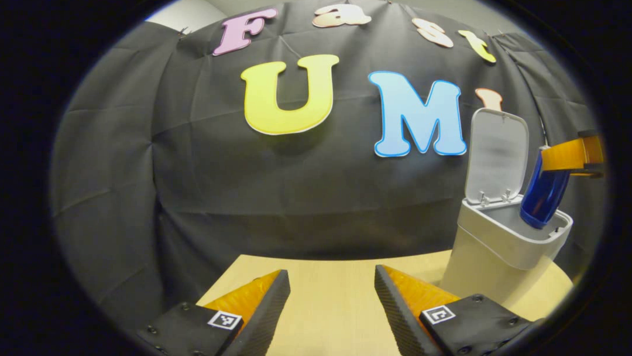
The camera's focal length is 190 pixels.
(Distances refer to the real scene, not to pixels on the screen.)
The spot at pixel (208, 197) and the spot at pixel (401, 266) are 74 centimeters apart.
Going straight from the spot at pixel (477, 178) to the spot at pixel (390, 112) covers 36 centimeters.
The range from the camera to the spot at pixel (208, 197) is 63 centimeters.
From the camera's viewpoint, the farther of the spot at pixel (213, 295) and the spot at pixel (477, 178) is the spot at pixel (213, 295).
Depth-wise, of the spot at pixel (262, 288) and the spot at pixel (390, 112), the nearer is the spot at pixel (262, 288).
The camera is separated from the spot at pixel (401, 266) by 49 centimeters.
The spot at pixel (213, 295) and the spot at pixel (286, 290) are 48 centimeters apart.
